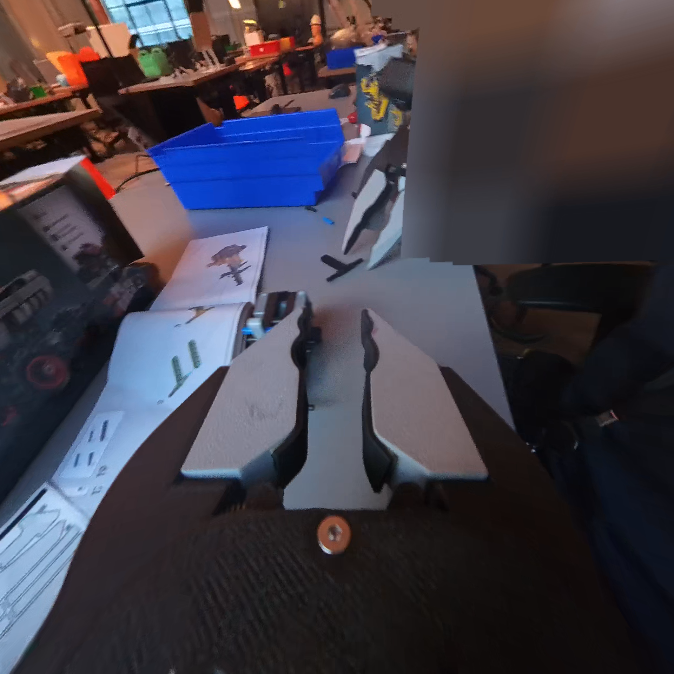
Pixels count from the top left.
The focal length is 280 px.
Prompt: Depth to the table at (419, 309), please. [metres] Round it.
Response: 0.29 meters

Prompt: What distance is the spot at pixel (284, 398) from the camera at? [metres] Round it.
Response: 0.08 meters

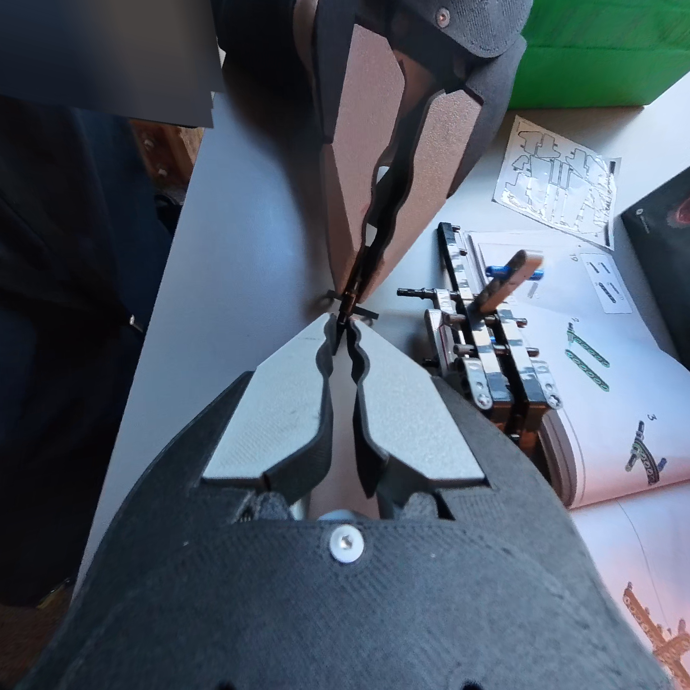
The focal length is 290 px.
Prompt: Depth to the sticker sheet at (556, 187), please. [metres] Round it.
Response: 0.26 meters

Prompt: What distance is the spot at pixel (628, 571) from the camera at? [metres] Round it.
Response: 0.16 meters

